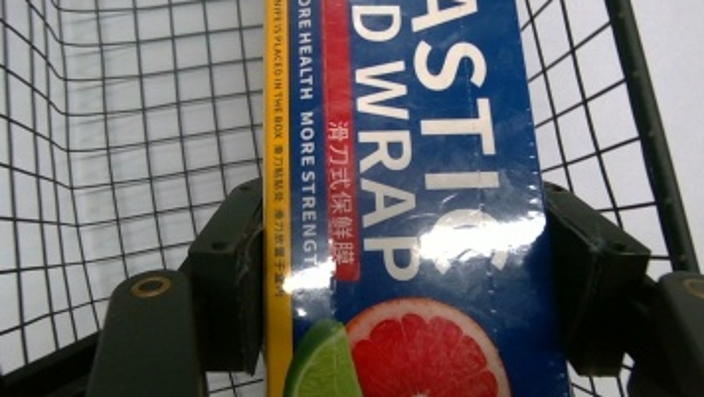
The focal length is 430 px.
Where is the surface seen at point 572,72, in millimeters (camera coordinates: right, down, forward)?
(95, -54, 183)

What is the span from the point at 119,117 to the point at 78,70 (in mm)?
26

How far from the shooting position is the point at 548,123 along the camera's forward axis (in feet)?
0.590

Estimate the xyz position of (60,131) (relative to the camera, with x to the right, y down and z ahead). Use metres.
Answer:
(-0.114, -0.026, 0.165)

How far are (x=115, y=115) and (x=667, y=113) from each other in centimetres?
23.0

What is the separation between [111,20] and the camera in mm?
172

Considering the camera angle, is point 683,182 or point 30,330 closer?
point 30,330

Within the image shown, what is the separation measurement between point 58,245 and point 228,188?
0.067 metres

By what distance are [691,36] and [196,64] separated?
21.4 cm

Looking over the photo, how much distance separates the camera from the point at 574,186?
176 millimetres

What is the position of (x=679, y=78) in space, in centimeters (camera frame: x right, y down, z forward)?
(14.3, -5.3, 18.7)

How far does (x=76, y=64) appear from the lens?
0.553ft

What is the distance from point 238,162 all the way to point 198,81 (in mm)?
37

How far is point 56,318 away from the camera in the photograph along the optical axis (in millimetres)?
157

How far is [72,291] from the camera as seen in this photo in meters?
0.158

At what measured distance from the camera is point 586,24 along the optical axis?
185 mm

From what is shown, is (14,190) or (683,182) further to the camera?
(683,182)

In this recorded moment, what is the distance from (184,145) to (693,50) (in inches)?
8.74

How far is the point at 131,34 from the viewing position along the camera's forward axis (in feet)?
0.563

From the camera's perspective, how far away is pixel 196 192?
16.6 centimetres
